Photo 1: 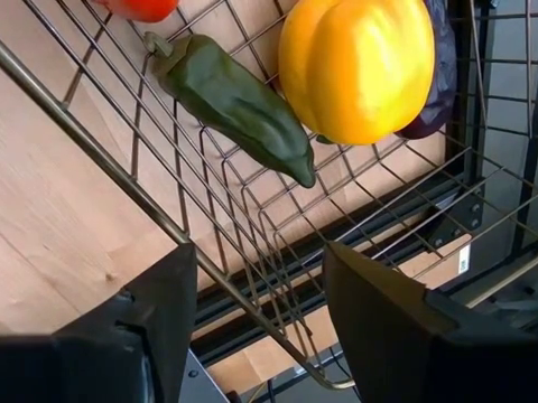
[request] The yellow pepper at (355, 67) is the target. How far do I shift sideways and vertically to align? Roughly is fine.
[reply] 2 in right, 2 in up
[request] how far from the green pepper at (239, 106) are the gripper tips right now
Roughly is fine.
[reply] Roughly 5 in
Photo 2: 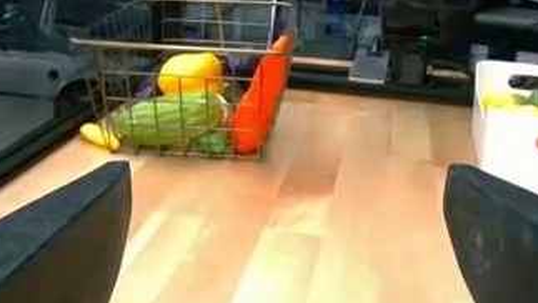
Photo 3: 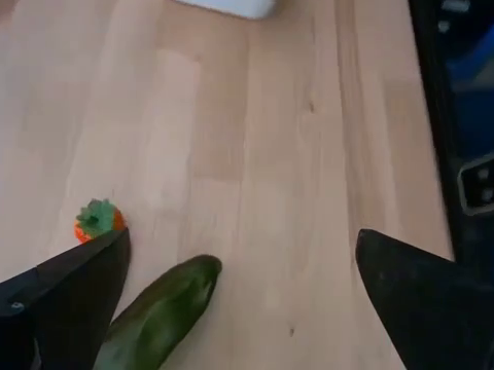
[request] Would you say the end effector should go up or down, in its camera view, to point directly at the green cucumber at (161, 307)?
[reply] Down
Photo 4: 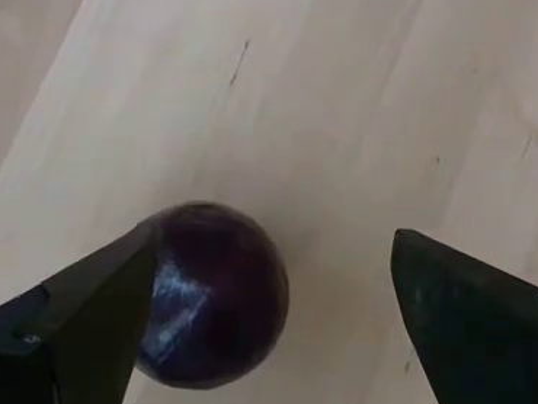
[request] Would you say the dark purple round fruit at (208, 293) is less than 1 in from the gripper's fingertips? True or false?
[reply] False
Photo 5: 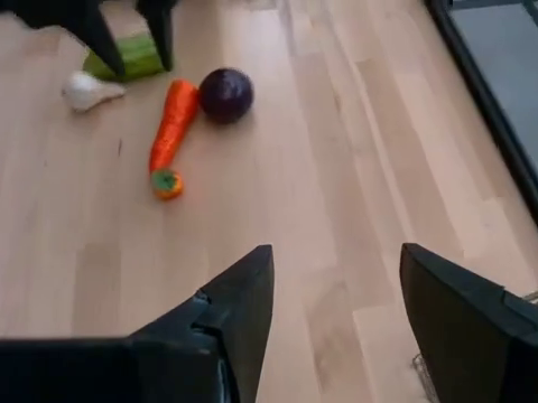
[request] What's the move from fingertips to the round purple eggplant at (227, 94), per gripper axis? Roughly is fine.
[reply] 4 in left, 1 in up, 14 in forward
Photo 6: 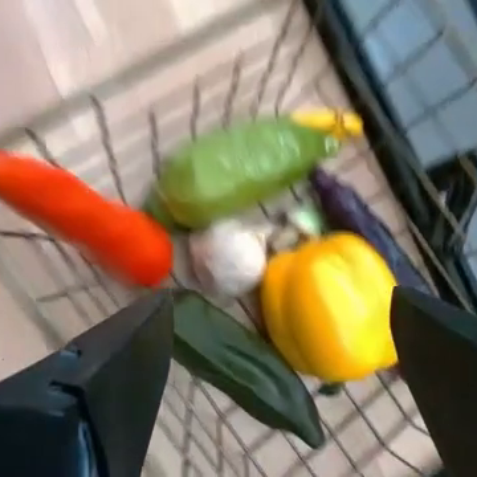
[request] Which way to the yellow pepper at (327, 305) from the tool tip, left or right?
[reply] Right
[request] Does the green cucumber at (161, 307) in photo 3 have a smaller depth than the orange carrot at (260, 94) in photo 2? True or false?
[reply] True
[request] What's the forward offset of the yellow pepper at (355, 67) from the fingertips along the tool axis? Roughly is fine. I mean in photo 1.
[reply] Roughly 4 in
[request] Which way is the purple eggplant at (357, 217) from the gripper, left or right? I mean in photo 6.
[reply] Right
